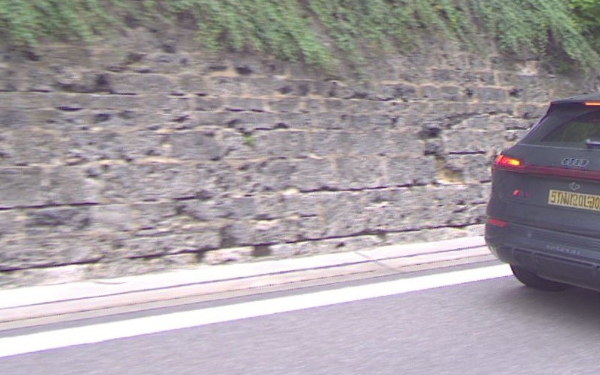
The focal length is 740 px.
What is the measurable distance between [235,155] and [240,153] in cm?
5

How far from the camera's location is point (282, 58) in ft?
23.4

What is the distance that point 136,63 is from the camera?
20.5 ft

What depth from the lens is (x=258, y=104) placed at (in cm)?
691

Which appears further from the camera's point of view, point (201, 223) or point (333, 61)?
point (333, 61)

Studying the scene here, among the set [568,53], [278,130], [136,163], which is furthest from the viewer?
[568,53]

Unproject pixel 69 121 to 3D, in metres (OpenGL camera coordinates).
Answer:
(-1.85, 0.50, -5.79)

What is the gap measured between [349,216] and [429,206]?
2.76 metres

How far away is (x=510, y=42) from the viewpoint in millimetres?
9105

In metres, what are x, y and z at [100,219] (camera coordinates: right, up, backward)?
(-1.58, -0.24, -5.82)

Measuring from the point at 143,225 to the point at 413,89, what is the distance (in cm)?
355

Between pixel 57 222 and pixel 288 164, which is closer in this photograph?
pixel 57 222

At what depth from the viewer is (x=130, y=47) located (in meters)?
6.20

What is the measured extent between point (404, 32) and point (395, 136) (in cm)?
118

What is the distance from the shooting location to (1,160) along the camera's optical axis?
544cm

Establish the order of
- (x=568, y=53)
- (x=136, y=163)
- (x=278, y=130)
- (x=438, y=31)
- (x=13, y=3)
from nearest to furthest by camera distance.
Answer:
(x=13, y=3) → (x=136, y=163) → (x=278, y=130) → (x=438, y=31) → (x=568, y=53)

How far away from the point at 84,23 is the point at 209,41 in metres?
1.16

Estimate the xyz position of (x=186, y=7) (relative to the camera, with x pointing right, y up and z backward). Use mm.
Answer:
(-1024, 1539, -6484)

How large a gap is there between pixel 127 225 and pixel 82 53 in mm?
1397

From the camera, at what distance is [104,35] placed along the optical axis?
19.7 ft

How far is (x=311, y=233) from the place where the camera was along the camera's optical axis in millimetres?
7061

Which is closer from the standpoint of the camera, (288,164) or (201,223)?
(201,223)

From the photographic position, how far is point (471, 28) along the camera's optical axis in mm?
8915
